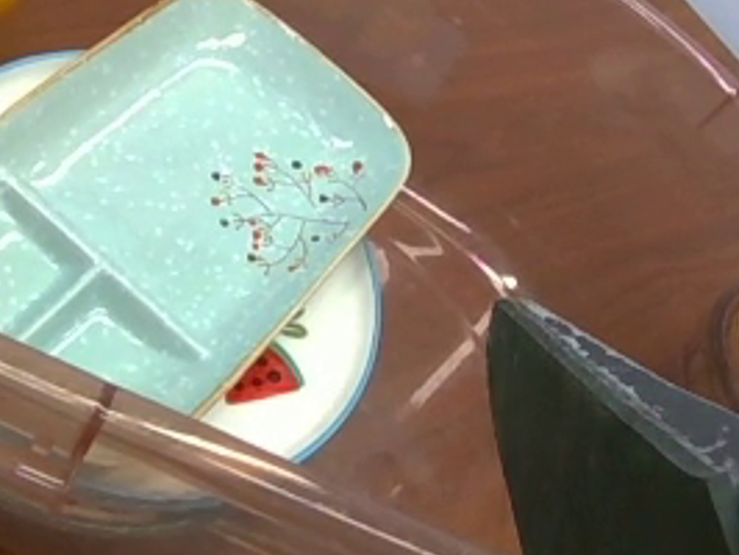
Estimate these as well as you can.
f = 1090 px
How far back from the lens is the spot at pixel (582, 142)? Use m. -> 0.55 m
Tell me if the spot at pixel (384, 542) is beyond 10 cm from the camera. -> yes
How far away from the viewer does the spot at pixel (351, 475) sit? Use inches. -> 19 in
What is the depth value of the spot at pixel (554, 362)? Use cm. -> 12 cm
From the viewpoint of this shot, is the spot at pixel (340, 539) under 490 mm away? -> yes
